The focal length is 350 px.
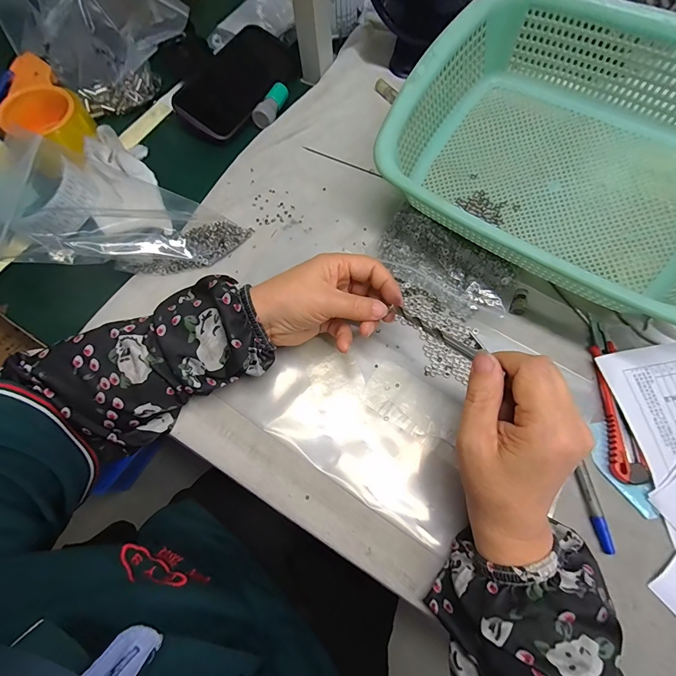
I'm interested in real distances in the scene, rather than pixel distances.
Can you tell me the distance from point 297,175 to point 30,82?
33.2 centimetres

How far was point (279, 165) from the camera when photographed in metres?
0.408

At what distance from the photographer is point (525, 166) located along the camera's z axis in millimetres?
352

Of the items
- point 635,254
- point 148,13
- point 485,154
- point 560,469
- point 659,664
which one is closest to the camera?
point 560,469

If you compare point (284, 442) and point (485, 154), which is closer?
point (284, 442)

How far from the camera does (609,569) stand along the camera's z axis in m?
0.248

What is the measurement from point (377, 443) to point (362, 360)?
7.4 centimetres

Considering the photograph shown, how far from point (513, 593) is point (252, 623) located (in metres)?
0.190

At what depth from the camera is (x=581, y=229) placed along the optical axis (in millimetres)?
329

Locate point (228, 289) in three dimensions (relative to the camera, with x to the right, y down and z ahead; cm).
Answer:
(-8.3, -3.6, 26.4)

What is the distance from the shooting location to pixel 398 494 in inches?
10.85

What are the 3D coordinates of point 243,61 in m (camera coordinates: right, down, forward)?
(-0.120, -0.351, 0.446)

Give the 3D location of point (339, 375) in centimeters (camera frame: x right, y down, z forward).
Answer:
(0.2, 3.3, 31.5)

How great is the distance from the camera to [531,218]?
33.8 centimetres

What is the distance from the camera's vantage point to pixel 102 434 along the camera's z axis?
10.46 inches

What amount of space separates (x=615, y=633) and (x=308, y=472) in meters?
0.208

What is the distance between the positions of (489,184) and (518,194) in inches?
1.18

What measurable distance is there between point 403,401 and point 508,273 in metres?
0.162

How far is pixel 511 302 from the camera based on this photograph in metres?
0.319

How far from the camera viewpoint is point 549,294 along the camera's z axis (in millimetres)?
328

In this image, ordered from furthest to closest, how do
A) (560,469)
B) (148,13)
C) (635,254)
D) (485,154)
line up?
(148,13), (485,154), (635,254), (560,469)

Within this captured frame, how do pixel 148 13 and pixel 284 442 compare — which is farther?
pixel 148 13

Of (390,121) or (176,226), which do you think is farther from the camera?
(176,226)
